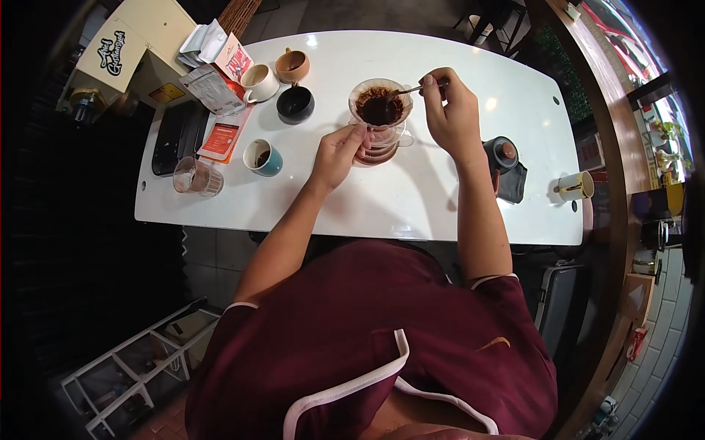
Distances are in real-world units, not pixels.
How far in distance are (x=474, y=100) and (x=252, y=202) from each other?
0.476 metres

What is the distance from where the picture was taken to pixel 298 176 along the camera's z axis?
477mm

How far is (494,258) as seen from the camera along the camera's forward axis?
295 mm

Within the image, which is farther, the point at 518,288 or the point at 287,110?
the point at 287,110

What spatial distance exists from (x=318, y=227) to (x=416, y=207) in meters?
0.211

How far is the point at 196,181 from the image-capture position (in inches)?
15.76

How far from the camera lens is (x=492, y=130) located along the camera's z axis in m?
1.594

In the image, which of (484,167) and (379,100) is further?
(379,100)

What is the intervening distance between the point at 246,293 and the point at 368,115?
0.343 metres

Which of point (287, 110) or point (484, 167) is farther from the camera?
point (287, 110)

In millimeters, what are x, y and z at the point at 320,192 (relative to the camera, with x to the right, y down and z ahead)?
(-53, -52, 339)

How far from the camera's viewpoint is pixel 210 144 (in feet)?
1.582

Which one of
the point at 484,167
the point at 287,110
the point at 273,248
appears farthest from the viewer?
the point at 287,110

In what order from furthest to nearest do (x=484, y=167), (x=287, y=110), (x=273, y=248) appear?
(x=287, y=110)
(x=273, y=248)
(x=484, y=167)

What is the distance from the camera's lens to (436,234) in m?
0.465

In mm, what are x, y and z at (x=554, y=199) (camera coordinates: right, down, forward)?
(560, -78, 446)

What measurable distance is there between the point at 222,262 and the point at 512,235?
1773mm

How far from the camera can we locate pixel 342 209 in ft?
1.541

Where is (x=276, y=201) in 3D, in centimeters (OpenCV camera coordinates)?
(-17.5, -5.6, 47.9)

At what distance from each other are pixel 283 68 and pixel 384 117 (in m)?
0.329

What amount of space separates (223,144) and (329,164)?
36.1 cm

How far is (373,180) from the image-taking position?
470 millimetres

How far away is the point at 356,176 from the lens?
0.470 meters
